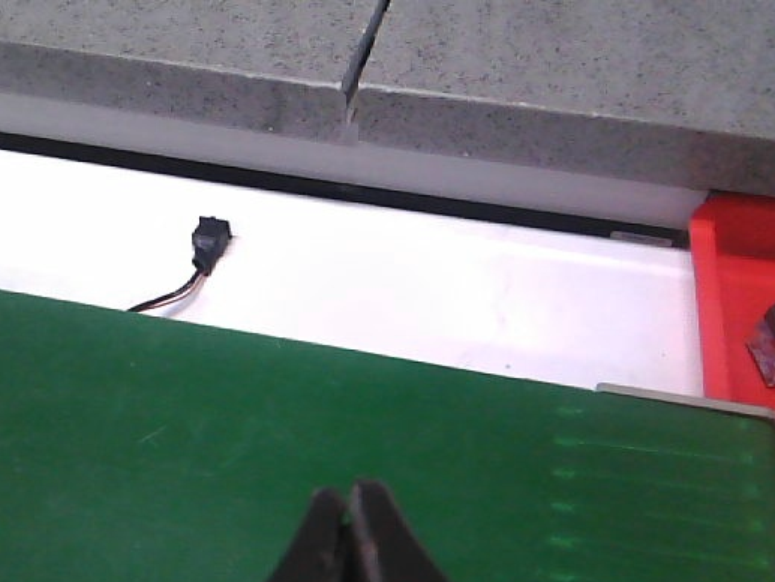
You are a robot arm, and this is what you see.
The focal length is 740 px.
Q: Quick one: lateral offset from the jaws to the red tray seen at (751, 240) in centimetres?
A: 24.4 cm right
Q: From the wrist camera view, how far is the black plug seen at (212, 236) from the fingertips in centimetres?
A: 37.8 cm
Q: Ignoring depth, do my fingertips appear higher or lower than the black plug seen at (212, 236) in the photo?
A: lower
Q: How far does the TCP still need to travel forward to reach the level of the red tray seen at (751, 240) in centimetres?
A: 35.1 cm
